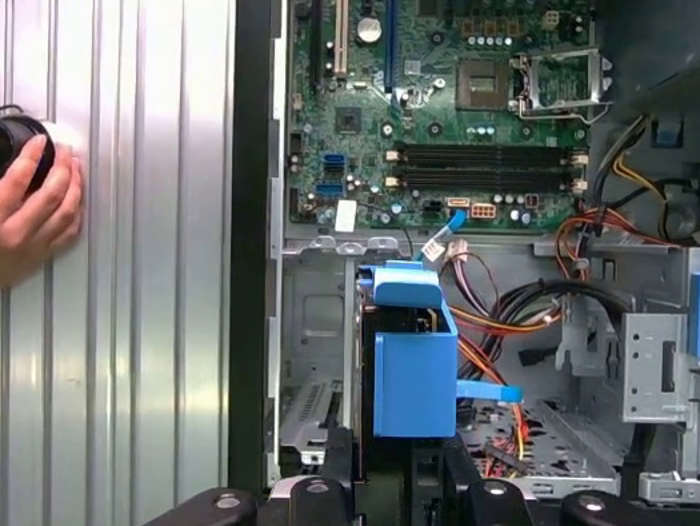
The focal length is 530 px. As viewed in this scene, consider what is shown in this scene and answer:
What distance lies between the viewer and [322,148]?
43.1 centimetres

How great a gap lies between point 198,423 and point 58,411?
125 mm

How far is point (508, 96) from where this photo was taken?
422 millimetres

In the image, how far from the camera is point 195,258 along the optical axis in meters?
0.460

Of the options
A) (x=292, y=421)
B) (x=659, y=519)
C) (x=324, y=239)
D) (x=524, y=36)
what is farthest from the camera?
(x=524, y=36)

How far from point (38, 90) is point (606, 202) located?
49.7 centimetres

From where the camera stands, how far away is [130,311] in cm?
46.4

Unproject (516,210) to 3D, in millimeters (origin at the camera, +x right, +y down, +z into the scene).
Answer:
(134, -42, 419)

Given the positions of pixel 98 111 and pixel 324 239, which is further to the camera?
pixel 98 111

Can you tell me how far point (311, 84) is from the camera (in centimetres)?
42.7

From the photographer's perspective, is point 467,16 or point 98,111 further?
point 98,111

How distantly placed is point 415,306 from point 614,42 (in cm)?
36.7

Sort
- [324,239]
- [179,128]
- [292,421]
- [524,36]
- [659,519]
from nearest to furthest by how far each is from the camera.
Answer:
1. [659,519]
2. [324,239]
3. [292,421]
4. [524,36]
5. [179,128]

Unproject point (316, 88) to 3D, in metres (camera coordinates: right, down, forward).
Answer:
(-0.027, -0.143, 0.429)

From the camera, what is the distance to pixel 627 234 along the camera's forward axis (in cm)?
38.5

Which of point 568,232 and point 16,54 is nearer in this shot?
point 568,232

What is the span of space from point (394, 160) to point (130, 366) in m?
0.290

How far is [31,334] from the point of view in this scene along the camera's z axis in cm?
46.7

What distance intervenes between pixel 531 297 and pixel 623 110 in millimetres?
160

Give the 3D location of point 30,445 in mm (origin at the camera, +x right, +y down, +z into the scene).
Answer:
(-283, 161, 470)

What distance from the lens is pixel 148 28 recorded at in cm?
45.5

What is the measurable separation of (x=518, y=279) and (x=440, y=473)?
12.91 inches

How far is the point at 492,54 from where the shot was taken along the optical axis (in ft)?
1.383
